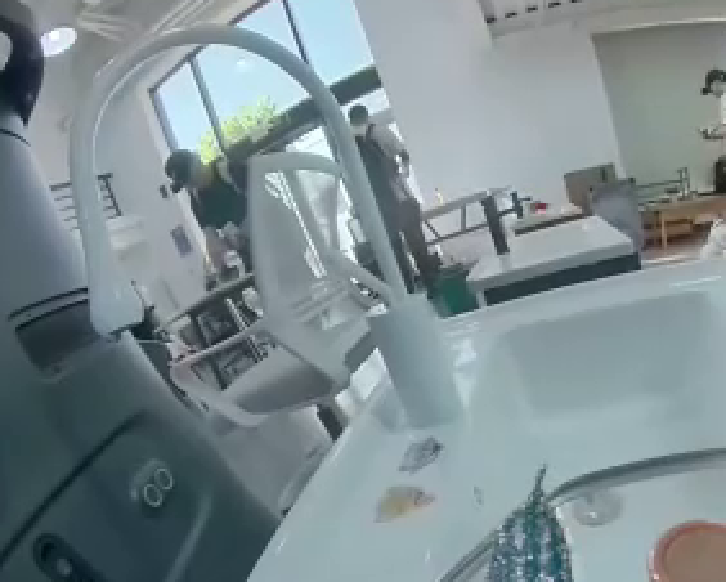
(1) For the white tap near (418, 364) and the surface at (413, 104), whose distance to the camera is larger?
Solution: surface at (413, 104)
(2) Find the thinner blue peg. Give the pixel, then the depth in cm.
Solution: no thinner blue peg visible
